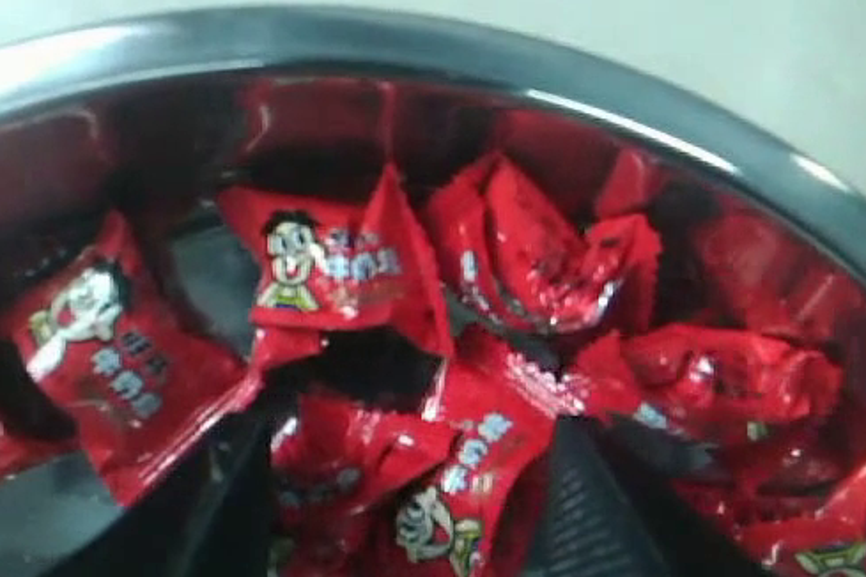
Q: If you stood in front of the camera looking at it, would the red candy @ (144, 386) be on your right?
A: Yes.
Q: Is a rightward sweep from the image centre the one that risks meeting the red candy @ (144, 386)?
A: No.
